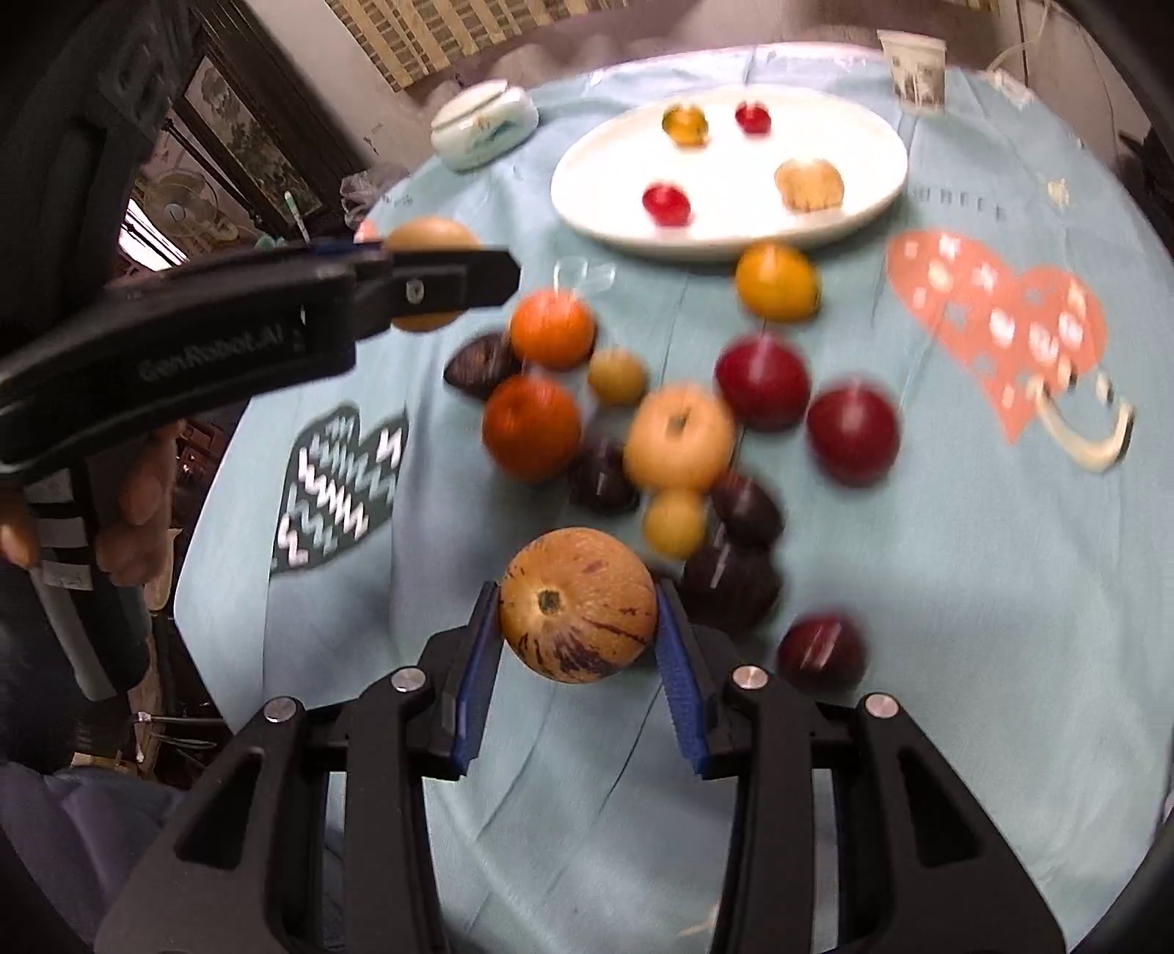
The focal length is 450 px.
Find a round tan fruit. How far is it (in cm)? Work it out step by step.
Location: (577, 594)
Edges: (500, 605), (656, 605)
Apparent size = 656 - 500 = 156 px
True size ≈ 3.9 cm
Distance = focal length * true size / apparent size = 450 * 3.9 / 156 = 11.2 cm
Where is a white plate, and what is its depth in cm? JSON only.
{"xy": [601, 180], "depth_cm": 29.8}
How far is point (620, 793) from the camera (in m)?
0.140
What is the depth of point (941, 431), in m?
0.146
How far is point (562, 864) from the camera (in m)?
0.131
